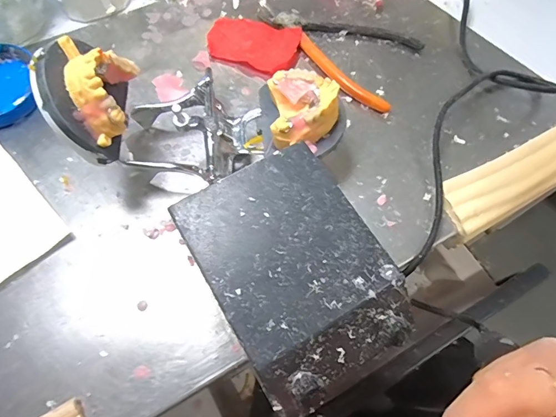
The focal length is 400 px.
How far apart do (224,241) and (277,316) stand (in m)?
0.044

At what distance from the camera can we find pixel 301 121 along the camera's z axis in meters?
0.260

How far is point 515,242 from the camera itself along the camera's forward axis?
3.567ft

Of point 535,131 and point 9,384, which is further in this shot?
point 535,131

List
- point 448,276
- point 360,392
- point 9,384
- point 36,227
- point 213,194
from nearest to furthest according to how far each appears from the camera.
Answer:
point 213,194
point 9,384
point 36,227
point 360,392
point 448,276

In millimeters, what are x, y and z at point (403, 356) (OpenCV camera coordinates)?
(107, 127, 344)

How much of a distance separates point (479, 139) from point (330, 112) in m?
0.149

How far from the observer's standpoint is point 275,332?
7.10 inches

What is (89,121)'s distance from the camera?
231 millimetres

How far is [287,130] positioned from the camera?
258 millimetres

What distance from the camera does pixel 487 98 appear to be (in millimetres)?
349

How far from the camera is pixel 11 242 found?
27.4 cm

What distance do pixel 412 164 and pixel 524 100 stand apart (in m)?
0.129

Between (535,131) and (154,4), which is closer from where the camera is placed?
(535,131)

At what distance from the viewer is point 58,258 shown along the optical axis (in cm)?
27.5

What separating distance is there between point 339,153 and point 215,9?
7.52 inches

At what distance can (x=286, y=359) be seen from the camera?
178mm

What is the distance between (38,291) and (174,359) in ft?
0.334

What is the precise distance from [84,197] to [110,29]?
0.171 meters

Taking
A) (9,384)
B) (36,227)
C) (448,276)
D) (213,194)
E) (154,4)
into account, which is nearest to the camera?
(213,194)

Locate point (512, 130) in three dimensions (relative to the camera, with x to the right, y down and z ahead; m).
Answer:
(0.197, -0.066, 0.336)

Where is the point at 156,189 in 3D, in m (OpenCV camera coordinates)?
(-0.091, -0.014, 0.300)
